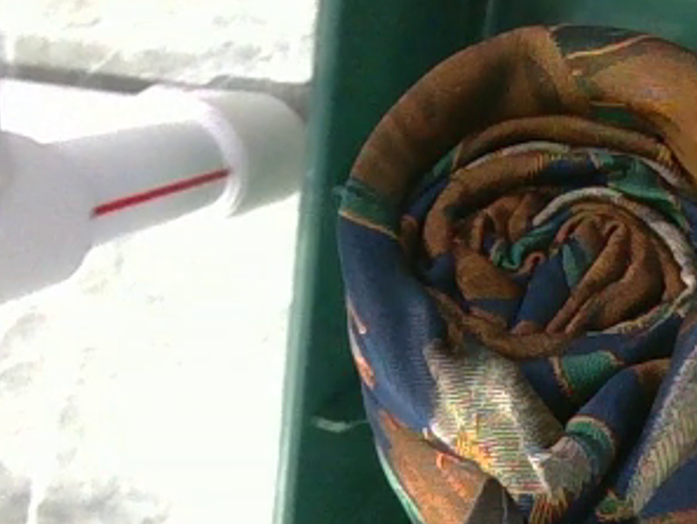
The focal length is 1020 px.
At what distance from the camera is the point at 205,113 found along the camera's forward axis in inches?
11.55

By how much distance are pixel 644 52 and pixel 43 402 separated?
308mm

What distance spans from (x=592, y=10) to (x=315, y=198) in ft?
0.321

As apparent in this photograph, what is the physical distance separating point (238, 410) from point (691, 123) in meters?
0.253

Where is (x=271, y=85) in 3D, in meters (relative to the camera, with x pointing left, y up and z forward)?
(0.021, 0.053, 0.334)

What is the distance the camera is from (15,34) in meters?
0.370

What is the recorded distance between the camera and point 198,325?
14.52 inches

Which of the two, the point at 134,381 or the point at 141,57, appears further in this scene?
the point at 134,381

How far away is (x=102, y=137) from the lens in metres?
0.257

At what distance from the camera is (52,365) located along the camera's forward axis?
1.310 ft

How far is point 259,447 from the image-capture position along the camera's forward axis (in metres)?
0.370

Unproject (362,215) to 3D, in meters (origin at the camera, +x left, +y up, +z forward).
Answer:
(-0.003, 0.007, 0.155)

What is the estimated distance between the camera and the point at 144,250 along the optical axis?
1.216 ft

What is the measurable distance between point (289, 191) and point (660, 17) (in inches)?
4.72

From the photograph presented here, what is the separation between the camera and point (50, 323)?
1.294 ft

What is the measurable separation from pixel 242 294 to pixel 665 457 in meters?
0.247

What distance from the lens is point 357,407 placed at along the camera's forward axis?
270 mm

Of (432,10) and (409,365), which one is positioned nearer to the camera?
(409,365)

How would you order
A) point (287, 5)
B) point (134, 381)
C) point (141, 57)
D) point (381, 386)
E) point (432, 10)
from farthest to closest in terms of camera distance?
point (134, 381) → point (141, 57) → point (287, 5) → point (432, 10) → point (381, 386)

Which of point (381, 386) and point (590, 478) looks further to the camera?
point (381, 386)

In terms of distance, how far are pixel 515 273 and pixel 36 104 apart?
23.9cm

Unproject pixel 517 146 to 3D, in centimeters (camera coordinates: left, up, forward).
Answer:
(-2.6, 1.8, 15.8)

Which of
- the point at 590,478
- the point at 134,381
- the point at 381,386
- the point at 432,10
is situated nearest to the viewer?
the point at 590,478
